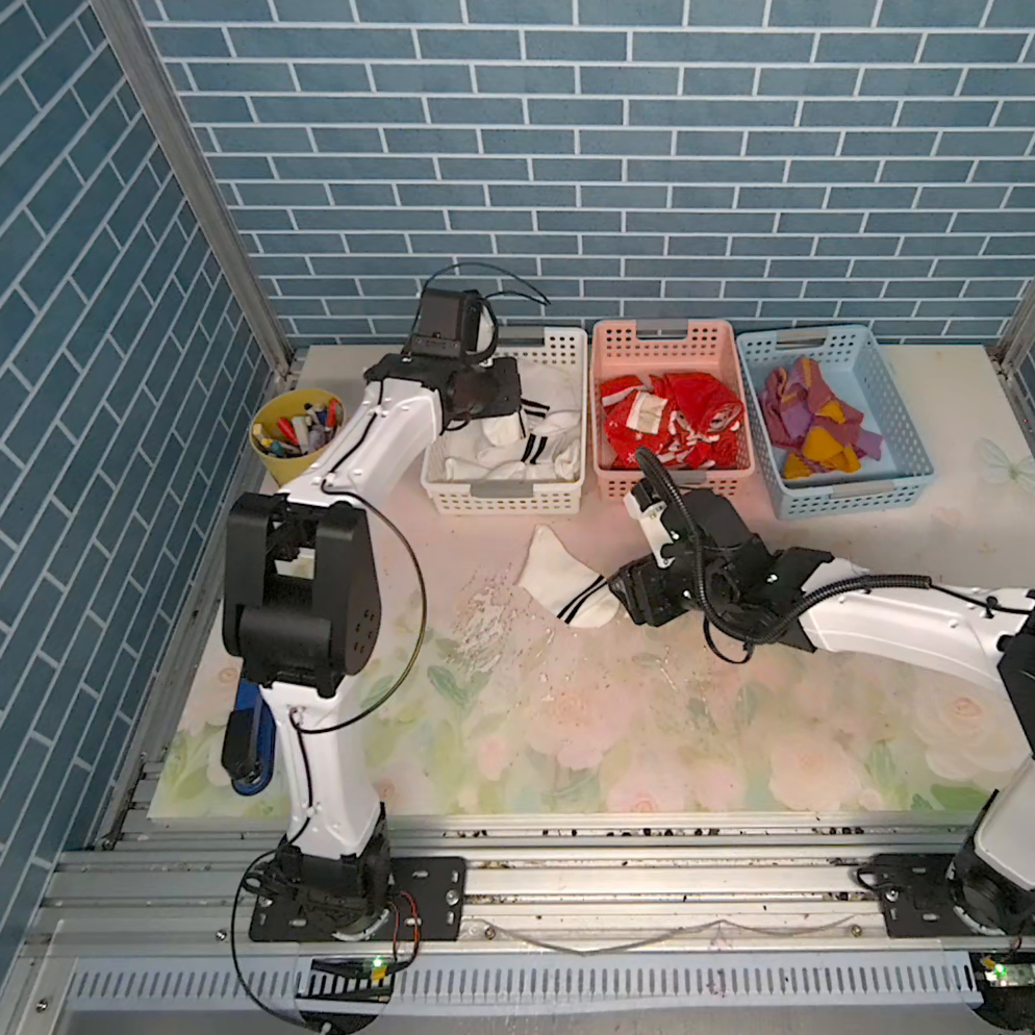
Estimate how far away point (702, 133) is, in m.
0.973
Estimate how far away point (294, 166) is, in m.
1.010
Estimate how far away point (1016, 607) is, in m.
0.505
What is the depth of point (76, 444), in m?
0.797
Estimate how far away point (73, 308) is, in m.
0.801
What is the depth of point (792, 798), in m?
0.816
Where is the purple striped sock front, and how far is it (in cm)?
(816, 433), 105.0 cm
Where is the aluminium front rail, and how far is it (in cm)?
(554, 886), 76.7 cm
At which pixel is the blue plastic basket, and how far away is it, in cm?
(848, 359), 119.7 cm
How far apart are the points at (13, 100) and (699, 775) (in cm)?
95.6
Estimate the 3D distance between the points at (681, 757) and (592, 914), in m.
0.174
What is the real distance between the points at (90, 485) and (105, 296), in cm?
20.9
